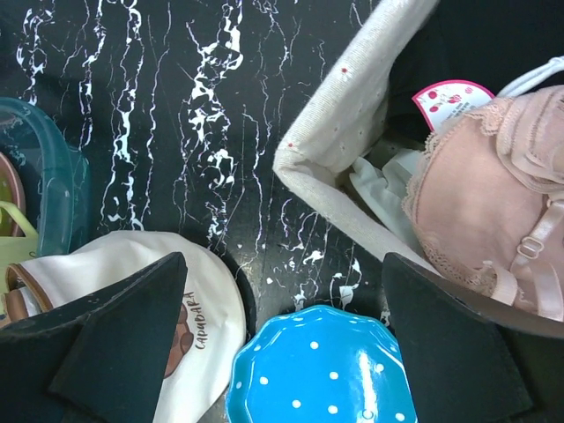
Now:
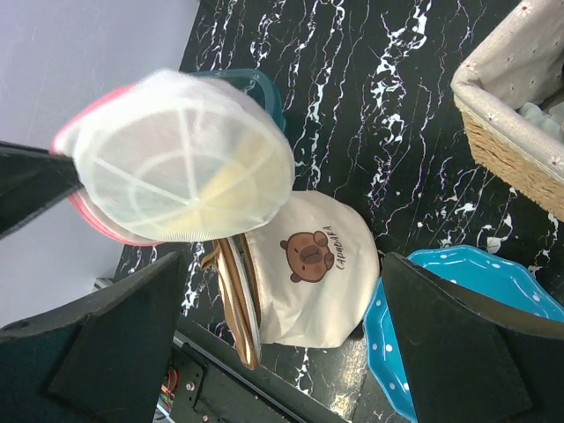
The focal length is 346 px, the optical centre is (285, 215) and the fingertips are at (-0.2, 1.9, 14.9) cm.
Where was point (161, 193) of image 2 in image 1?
out of view
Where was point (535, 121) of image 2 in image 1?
[371, 185]
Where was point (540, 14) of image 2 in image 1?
[362, 77]
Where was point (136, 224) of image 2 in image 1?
out of view
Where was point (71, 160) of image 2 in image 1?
out of view
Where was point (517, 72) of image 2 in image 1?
[346, 133]
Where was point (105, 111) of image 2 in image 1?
out of view
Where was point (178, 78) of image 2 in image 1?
out of view
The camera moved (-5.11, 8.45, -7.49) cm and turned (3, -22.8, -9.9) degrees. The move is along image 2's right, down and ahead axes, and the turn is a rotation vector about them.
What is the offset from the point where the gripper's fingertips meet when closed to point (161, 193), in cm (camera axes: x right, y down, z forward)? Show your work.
Match in image 1: out of view, so can't triangulate
Estimated depth ≈ 23.9 cm
Right of the camera = (x − centre x) × depth / focal length = (161 − 285) × 23.9 / 346 = -8.6 cm
Down from the camera = (y − centre y) × depth / focal length = (193 − 215) × 23.9 / 346 = -1.5 cm
From the fingertips = (right, down, depth) − fingertips = (-8.6, -1.5, 23.9) − (-0.2, 1.9, 14.9) = (-8.4, -3.4, 9.0) cm
Between the fingers? no
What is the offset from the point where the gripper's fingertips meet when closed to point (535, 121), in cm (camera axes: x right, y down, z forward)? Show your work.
Match in image 1: (371, 185)
Lens distortion: small
With the camera's turn undone = (371, 185) rotated by (-3, 22.8, 9.9) degrees = (546, 231)
Shift in y = 231 − 121 = 110 px
Pixels from centre = 231 − 215 = 16 px
Depth = (focal length × move down − pixels from centre × move ahead) / shift = (346 × 8.45 − 16 × (-7.49)) / 110 = (2923.7 − (-119.84)) / 110 = 3043.54 / 110 = 27.7 cm
Right of the camera ≈ 20.3 cm
Down from the camera ≈ -7.6 cm
From the fingertips = (right, down, depth) − fingertips = (20.3, -7.6, 27.7) − (-0.2, 1.9, 14.9) = (20.5, -9.5, 12.8) cm
Between the fingers? no
